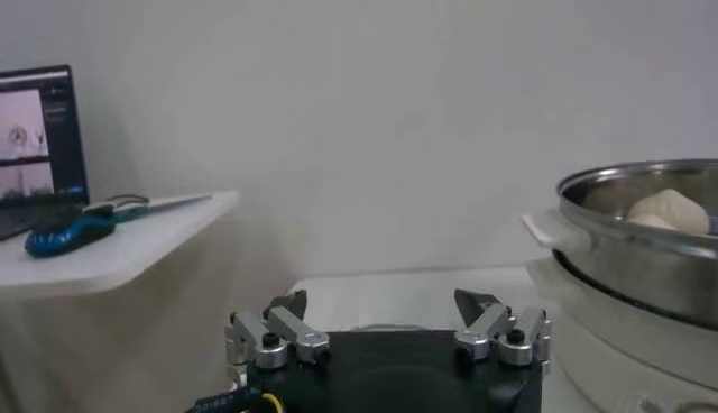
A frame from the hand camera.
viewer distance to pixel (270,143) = 703 millimeters
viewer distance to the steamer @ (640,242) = 295 millimeters
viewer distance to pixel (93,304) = 860 millimeters
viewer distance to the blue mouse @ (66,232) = 417 millimeters
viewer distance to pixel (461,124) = 652 millimeters
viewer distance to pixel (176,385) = 903 millimeters
